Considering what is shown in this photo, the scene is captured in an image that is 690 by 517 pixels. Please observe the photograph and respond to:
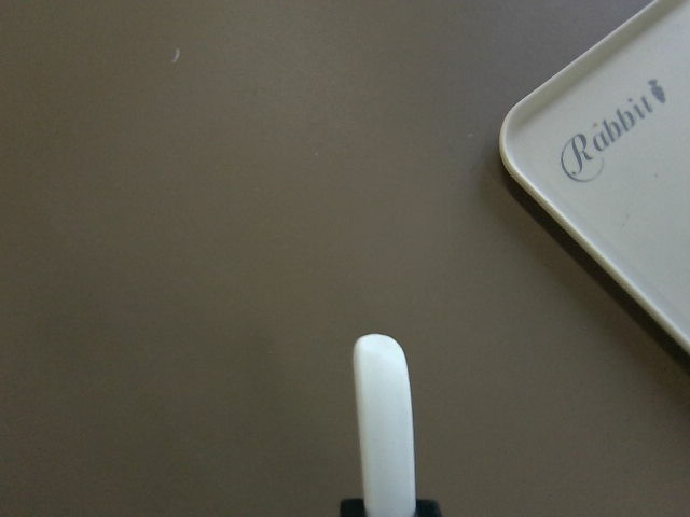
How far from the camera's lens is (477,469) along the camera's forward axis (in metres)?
0.258

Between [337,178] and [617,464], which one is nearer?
[617,464]

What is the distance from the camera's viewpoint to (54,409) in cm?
28.3

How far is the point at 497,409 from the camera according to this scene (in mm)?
265

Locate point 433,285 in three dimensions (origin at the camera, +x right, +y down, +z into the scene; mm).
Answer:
(50, 17, 286)

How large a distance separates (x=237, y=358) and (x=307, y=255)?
2.80 inches

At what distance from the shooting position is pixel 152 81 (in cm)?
33.9

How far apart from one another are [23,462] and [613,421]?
32.1 cm

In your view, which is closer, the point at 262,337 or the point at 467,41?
the point at 262,337

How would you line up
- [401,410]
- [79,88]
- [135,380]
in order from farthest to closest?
[79,88], [135,380], [401,410]

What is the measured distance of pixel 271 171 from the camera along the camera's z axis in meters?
0.313

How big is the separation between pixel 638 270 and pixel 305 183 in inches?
7.80

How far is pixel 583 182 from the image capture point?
0.293 m

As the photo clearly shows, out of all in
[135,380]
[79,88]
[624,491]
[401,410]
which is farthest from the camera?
[79,88]

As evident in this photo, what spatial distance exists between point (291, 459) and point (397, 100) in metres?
0.225

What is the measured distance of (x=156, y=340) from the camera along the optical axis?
28.9 cm

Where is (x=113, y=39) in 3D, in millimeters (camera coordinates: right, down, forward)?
(-164, -154, 351)

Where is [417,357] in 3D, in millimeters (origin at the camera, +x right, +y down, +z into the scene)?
(40, 56, 276)

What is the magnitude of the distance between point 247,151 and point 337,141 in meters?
0.058

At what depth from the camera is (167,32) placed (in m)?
0.349

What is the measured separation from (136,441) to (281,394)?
0.084 m

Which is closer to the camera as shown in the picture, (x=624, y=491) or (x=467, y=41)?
(x=624, y=491)

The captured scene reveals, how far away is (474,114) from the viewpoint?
1.029 feet
